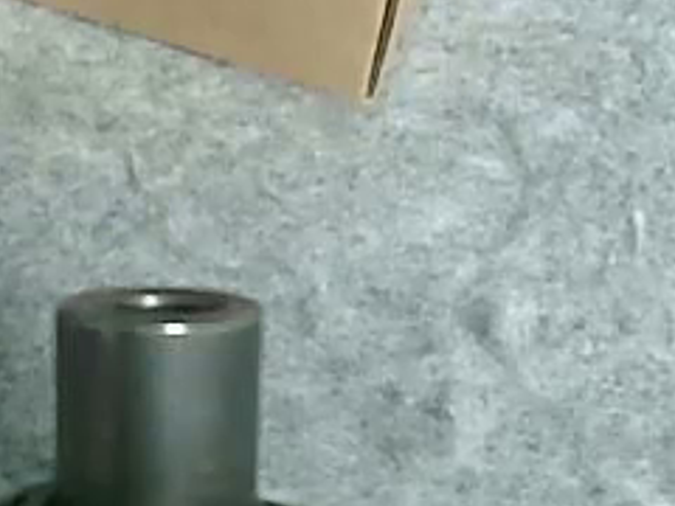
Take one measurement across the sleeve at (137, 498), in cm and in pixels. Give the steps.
Physical size ≈ 1.8 cm
Edges: (62, 497), (256, 500)
Apparent size = √((256 - 62)² + (500 - 497)²) = 194 px
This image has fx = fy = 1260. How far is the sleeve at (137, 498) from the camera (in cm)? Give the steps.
Distance from the camera = focal length × physical size / apparent size = 1260 × 1.8 / 194 = 11.7 cm
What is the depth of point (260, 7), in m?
0.228
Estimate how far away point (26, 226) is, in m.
0.220
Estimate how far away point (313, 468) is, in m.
0.196
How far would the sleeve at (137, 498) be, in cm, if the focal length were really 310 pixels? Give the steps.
Distance from the camera = focal length × physical size / apparent size = 310 × 1.8 / 194 = 2.9 cm
